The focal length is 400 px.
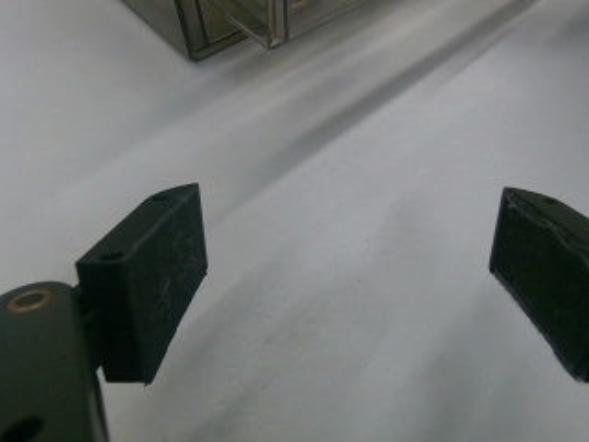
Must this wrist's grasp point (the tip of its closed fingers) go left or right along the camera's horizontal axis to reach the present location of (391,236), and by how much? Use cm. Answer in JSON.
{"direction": "right", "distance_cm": 2.1}

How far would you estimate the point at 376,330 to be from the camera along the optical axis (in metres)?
0.122

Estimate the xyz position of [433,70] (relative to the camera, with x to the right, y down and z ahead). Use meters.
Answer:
(0.065, -0.070, 0.181)

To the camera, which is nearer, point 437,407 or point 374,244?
point 437,407

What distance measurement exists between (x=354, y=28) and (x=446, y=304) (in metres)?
0.143

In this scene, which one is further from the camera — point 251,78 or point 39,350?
point 251,78

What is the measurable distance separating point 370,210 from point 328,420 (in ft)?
0.231

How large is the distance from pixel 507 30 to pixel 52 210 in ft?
0.728

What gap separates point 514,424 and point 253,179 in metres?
0.115

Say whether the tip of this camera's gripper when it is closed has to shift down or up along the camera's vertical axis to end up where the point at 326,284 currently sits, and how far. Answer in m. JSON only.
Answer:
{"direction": "down", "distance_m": 0.025}

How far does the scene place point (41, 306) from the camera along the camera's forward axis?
0.067 m

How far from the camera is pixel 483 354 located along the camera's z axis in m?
0.118

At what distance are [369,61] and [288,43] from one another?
0.040 metres

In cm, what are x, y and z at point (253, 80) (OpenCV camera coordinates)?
(-1.8, -6.2, 17.8)

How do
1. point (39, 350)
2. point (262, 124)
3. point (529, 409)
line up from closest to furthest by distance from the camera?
point (39, 350)
point (529, 409)
point (262, 124)

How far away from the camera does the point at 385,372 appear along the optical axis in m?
0.115

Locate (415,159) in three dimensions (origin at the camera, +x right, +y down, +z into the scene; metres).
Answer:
(0.048, -0.024, 0.155)

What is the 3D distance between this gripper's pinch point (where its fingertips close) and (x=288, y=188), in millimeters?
44

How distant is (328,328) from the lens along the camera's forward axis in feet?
0.400

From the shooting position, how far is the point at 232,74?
179 mm

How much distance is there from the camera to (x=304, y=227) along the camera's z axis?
14.0 centimetres

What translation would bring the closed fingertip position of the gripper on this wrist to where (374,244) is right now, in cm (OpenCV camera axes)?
(1.5, 1.2, 2.9)

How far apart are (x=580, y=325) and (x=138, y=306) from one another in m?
0.080

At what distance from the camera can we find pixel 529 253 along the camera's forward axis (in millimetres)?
82

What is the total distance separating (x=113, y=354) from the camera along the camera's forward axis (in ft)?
0.243

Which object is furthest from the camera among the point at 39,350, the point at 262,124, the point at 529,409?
the point at 262,124
